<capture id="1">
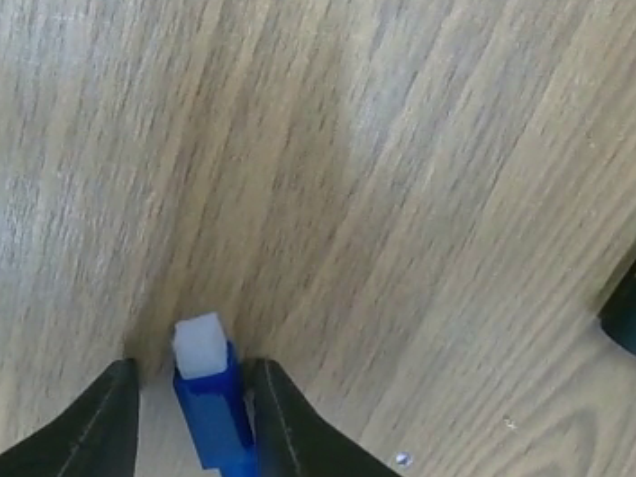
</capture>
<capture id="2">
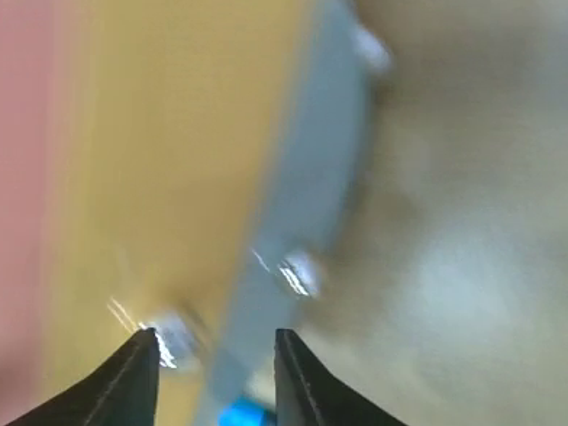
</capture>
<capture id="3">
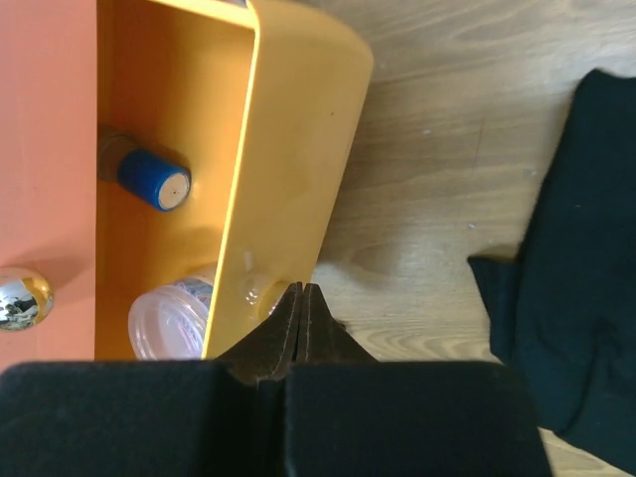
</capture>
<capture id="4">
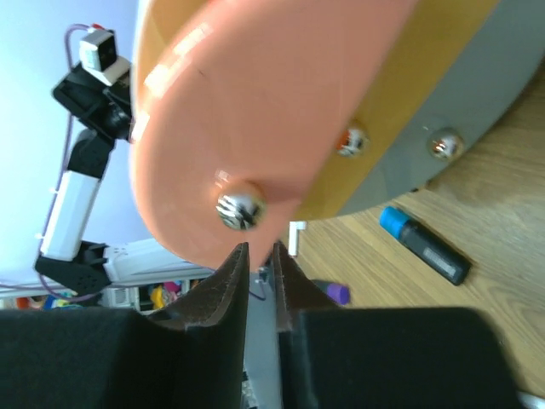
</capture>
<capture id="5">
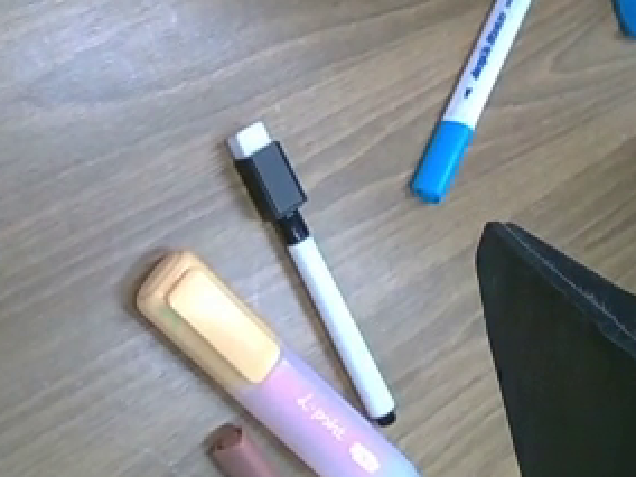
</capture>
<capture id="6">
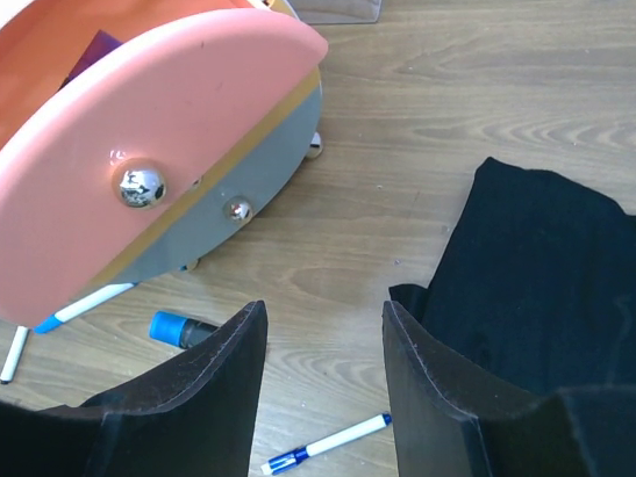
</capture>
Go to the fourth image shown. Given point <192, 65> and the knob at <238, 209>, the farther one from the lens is the knob at <238, 209>.
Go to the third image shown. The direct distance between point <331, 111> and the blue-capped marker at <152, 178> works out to 138 mm.
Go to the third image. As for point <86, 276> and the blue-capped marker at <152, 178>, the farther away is the blue-capped marker at <152, 178>.
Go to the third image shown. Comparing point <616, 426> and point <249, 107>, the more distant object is point <616, 426>.
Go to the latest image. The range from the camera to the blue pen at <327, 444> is 351 mm.
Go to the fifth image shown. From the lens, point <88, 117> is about 261 mm away.
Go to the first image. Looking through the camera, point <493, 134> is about 135 mm away.
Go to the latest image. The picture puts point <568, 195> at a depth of 314 mm.
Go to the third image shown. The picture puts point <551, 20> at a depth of 208 mm.
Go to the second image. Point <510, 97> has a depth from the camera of 234 mm.
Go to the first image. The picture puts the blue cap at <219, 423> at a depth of 138 mm.
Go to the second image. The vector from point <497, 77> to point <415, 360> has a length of 135 mm.
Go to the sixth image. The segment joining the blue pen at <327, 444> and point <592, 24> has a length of 405 mm.
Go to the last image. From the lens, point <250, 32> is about 193 mm away.
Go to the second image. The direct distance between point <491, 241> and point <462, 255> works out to 14 mm.
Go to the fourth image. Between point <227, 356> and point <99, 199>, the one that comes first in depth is point <227, 356>.
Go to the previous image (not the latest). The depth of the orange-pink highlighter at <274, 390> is 275 mm.
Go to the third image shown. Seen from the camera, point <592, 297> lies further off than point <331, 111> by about 66 mm.
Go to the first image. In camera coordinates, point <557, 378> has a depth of 156 mm.
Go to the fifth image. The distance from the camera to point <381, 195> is 317 mm.
